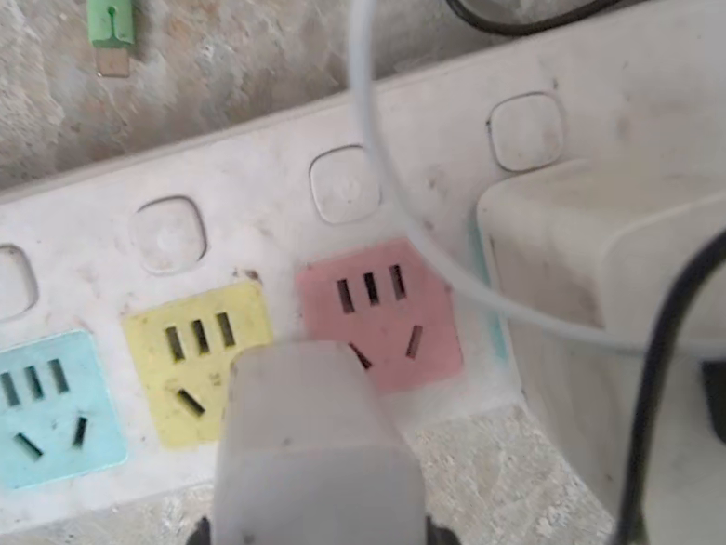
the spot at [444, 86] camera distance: 5.4 in
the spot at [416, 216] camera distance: 5.7 in
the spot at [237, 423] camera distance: 3.7 in
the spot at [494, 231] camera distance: 5.3 in
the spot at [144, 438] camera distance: 6.1 in
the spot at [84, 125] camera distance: 6.5 in
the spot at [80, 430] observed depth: 6.1 in
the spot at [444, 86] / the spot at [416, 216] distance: 1.1 in
